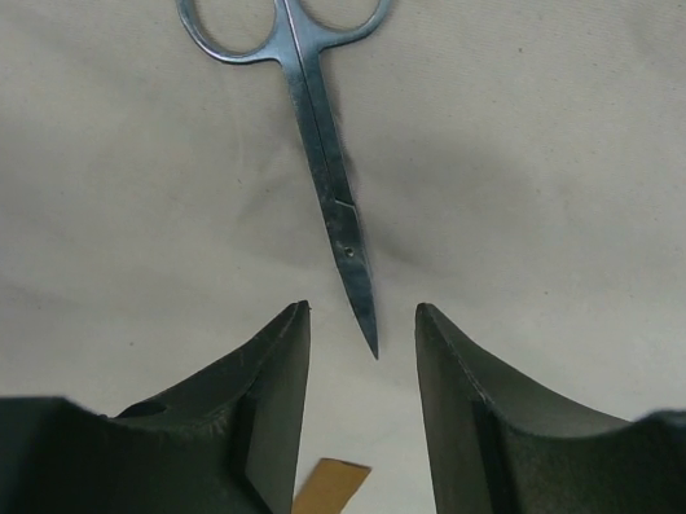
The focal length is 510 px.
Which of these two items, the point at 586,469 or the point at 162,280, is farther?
the point at 162,280

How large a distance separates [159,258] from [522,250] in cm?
11.9

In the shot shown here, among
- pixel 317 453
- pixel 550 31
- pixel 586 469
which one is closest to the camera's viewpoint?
pixel 586 469

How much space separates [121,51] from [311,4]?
5.2 centimetres

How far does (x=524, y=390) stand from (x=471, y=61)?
8.5 centimetres

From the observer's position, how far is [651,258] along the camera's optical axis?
0.16 meters

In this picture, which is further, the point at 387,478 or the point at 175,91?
the point at 387,478

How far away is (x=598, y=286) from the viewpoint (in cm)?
16.4

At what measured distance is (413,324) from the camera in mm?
181

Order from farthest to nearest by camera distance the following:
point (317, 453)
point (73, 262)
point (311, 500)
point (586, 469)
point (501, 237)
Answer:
point (311, 500)
point (317, 453)
point (73, 262)
point (501, 237)
point (586, 469)

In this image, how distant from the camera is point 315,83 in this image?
0.13 metres

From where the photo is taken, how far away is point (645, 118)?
13.1 cm

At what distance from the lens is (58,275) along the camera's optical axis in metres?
0.18

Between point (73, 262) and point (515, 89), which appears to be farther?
point (73, 262)

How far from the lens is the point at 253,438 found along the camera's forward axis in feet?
0.25

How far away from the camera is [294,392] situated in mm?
119

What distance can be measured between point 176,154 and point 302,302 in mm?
57

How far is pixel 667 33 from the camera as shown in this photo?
11.9cm

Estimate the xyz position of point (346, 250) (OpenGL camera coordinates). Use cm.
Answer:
(0.1, 0.2, -16.2)

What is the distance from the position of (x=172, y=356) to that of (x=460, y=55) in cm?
15.2

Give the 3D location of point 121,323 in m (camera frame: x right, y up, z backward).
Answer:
(-0.083, -0.025, -0.194)

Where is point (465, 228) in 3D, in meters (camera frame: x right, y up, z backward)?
(0.038, 0.009, -0.156)
